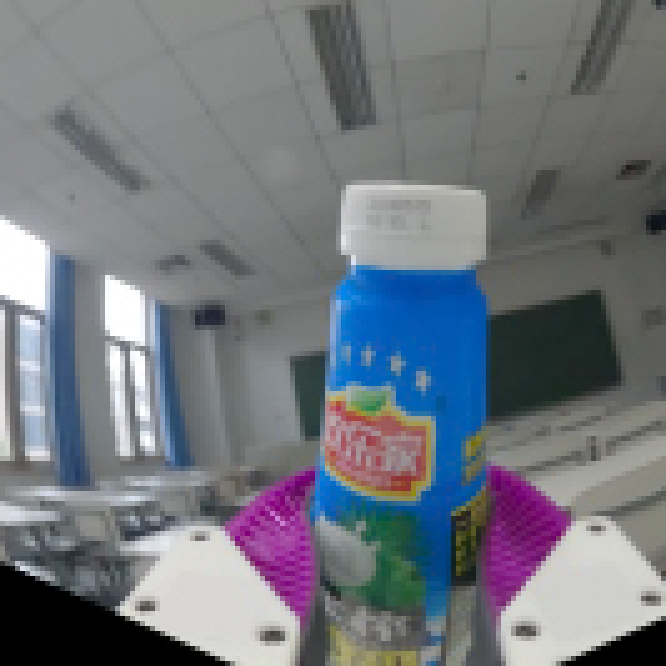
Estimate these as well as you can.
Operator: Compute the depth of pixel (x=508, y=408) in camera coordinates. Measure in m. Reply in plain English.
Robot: Relative to the camera, pixel (x=508, y=408) sits at a depth of 5.954 m.
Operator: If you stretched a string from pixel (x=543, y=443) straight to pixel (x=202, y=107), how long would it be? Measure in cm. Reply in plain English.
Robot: Straight-line distance, pixel (x=543, y=443) to pixel (x=202, y=107): 286.1 cm.
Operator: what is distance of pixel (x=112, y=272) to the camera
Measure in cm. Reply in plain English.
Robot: Pixel (x=112, y=272) has a depth from the camera of 468.2 cm.
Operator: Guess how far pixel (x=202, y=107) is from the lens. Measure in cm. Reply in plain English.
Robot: From the lens, pixel (x=202, y=107) is about 252.7 cm away.
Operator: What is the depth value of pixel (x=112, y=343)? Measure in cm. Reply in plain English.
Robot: Measured from the camera, pixel (x=112, y=343) is 507.1 cm away.
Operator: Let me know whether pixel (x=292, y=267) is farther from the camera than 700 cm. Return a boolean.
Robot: False
